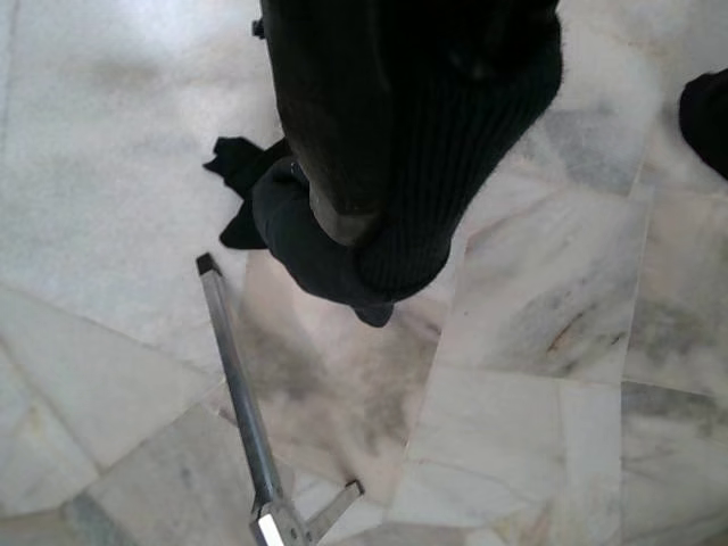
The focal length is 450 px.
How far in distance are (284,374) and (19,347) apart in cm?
34.9

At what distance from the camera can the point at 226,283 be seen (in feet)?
1.99

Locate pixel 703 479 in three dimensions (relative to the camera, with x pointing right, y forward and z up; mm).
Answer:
(638, 840, -382)

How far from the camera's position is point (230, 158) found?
0.57 m

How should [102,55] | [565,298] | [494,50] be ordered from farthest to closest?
[565,298] → [102,55] → [494,50]

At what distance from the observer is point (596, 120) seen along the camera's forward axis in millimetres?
629

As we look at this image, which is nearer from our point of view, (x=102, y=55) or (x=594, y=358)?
(x=102, y=55)

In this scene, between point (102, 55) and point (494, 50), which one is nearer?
point (494, 50)

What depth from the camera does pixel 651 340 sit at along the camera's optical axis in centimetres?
73.4

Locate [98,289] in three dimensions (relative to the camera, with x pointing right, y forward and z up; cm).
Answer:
(-34.9, 58.6, -1.6)

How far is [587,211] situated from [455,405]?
1.160ft

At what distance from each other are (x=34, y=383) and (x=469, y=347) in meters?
0.61

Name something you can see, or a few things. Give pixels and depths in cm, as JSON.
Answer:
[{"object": "marble floor", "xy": [546, 341], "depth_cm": 70.2}, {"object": "rack", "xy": [233, 364], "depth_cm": 47.7}]

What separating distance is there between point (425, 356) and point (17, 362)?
1.836ft

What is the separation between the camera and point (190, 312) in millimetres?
609

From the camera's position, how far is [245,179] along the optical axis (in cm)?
57.4

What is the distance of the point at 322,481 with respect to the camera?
699 millimetres

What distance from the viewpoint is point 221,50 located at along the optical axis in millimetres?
544
